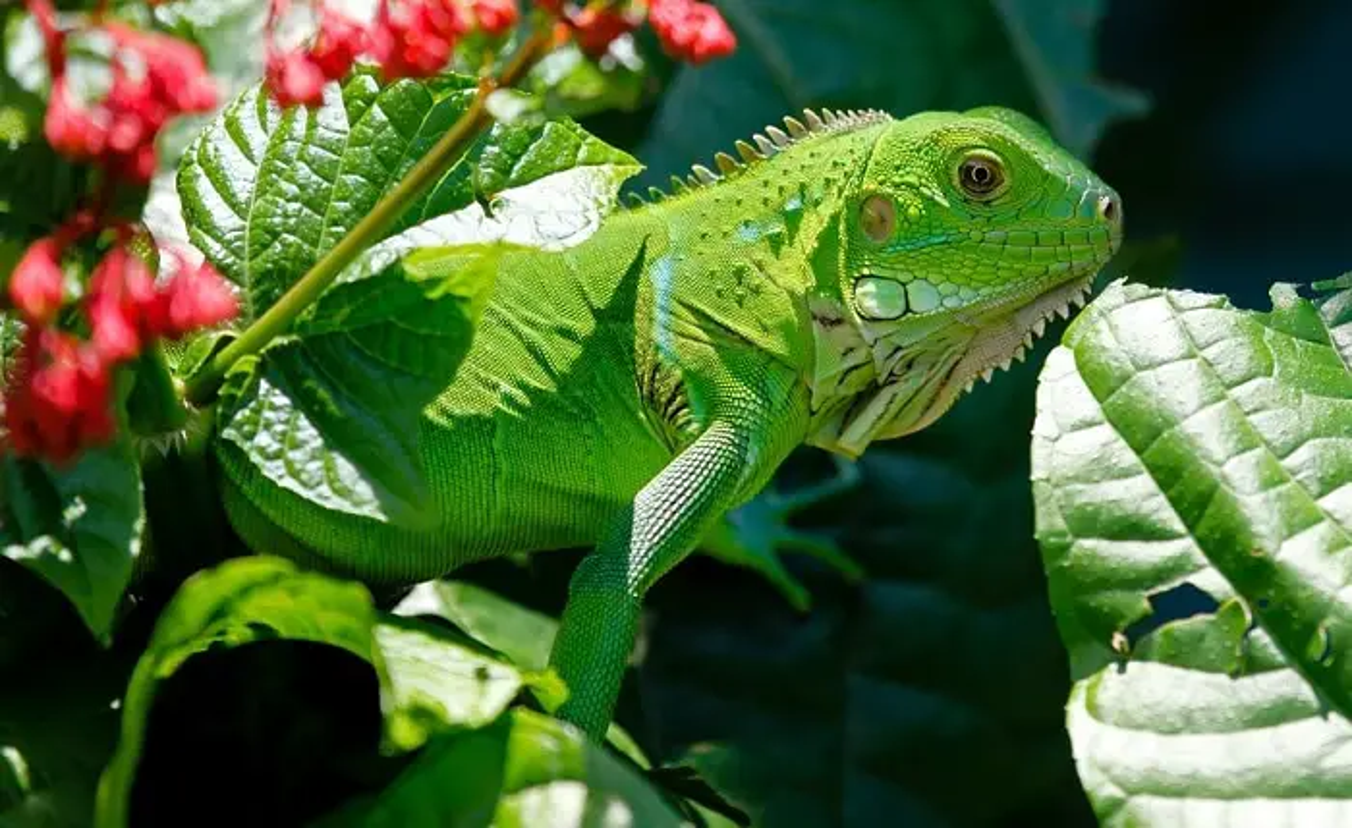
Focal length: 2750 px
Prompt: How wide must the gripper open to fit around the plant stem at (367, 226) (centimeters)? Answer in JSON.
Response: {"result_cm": 0.4}

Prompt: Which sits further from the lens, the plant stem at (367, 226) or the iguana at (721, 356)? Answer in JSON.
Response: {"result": "iguana"}

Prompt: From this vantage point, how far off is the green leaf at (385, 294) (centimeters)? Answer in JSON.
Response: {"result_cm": 48.4}

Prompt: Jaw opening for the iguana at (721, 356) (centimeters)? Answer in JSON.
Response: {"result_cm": 6.1}

